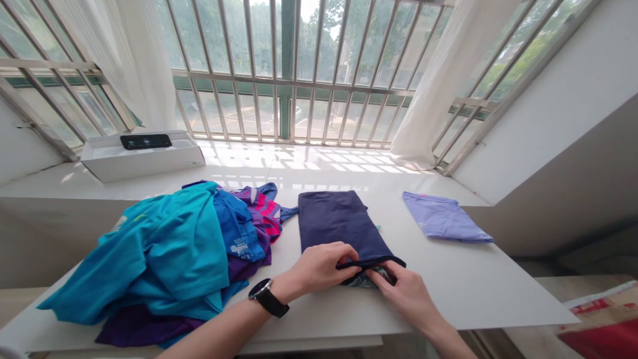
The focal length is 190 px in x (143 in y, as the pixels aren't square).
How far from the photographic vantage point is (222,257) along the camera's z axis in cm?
31.5

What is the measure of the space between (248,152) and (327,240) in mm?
1059

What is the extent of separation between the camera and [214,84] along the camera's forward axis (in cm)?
90.9

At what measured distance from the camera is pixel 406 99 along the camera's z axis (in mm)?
1055

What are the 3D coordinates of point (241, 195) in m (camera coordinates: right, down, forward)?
(-0.208, 0.057, 0.496)

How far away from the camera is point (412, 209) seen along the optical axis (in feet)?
1.845

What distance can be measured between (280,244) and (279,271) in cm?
7.7

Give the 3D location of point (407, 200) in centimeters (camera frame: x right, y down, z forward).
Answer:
(28.8, 8.9, 60.5)

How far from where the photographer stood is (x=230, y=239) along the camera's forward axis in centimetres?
33.9

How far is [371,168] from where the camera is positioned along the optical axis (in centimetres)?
97.9

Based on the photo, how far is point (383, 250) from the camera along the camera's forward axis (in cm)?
41.5

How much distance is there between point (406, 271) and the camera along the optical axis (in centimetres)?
31.1

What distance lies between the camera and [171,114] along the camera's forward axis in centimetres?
94.0

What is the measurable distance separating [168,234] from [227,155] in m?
1.065

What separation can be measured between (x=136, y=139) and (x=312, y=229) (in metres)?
0.927

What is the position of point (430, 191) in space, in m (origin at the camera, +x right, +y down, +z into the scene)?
(0.658, 0.094, 1.098)

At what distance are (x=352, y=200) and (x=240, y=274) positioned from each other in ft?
1.224
